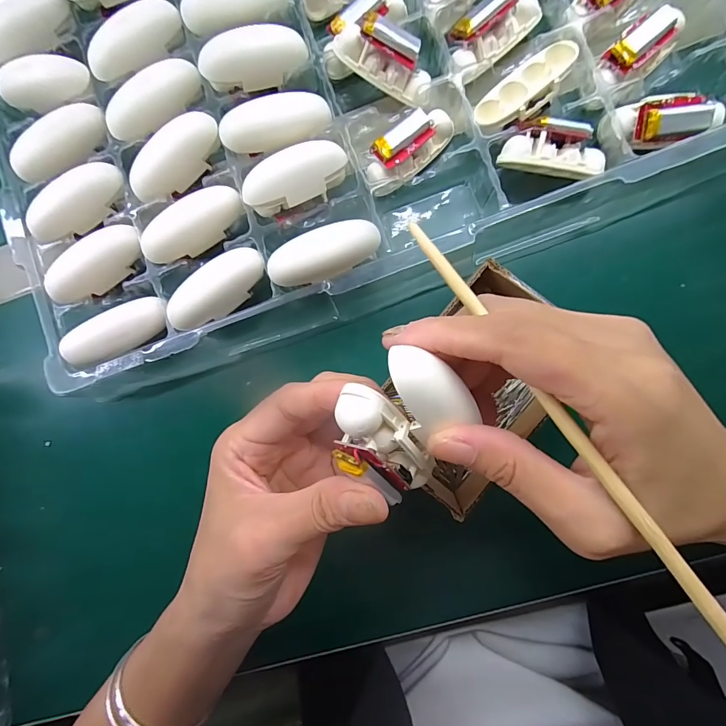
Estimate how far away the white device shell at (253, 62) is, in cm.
23.7
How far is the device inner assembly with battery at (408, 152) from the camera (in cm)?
24.3
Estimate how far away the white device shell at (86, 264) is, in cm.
24.5
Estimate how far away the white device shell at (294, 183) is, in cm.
23.0
